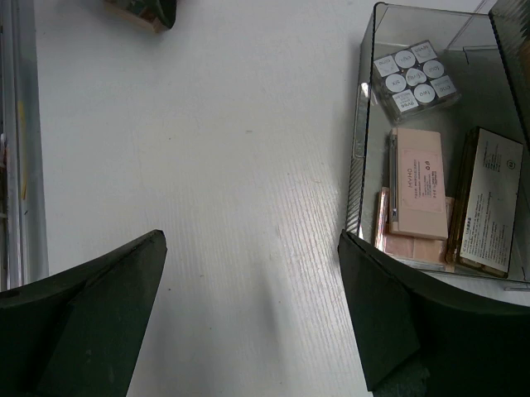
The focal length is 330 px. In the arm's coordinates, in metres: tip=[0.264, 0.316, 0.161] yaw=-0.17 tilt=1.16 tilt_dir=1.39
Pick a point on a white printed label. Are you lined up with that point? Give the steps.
White printed label: pixel (490, 214)
Spot straight below the gripper: (254, 266)
Offset right in the picture ≈ 0.201 m
Offset up in the picture ≈ 0.044 m
Picture right, in the arm's axes = (cos(yaw), sin(yaw)) = (cos(-0.17), sin(-0.17)) = (0.986, -0.169)
Picture up, in the arm's axes = (-sin(yaw), cos(yaw)) = (0.169, 0.986)
Move = offset right * picture right + offset up * picture up = 0.201 * (0.986, -0.169) + 0.044 * (0.169, 0.986) = (0.206, 0.009) m
Goal = tip + move = (0.264, 0.316) + (0.206, 0.009) = (0.470, 0.325) m
Distance to move = sqrt(0.206^2 + 0.009^2) = 0.206 m
Lined up (within 0.02 m)? 0.206 >= 0.02, so no
